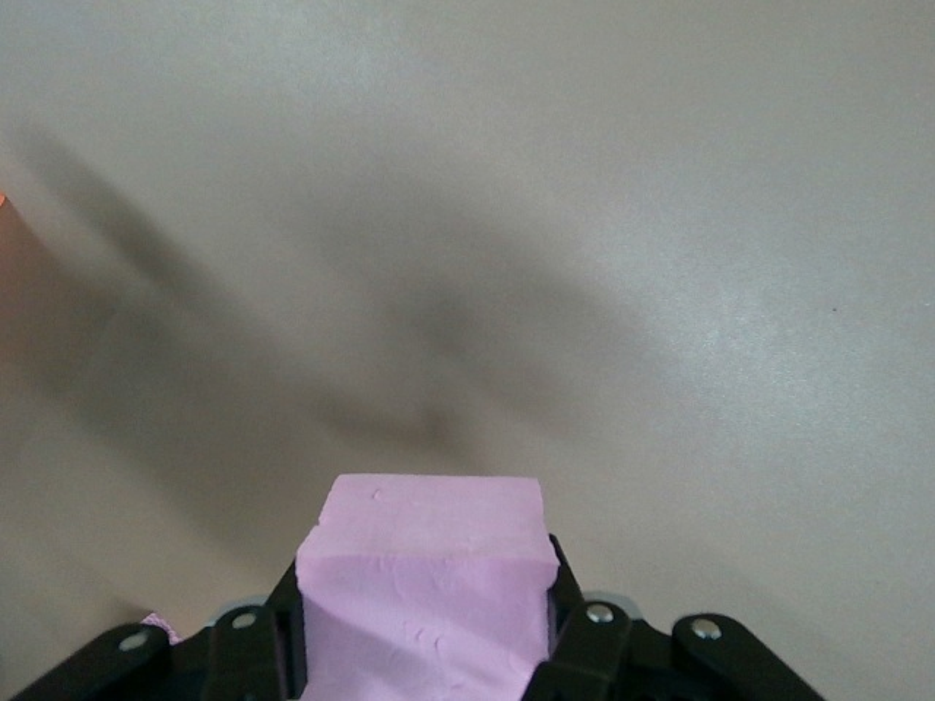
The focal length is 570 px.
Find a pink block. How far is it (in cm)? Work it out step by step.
Pixel: (427, 573)
Opposite edges: (300, 587), (548, 587)
Apparent span = 548 - 300 = 248 px
Physical span ≈ 5.6 cm
Depth = focal length * physical span / apparent span = 570 * 5.6 / 248 = 12.9 cm
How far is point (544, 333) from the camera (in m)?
0.310
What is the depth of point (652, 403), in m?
0.301
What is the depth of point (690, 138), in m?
0.283
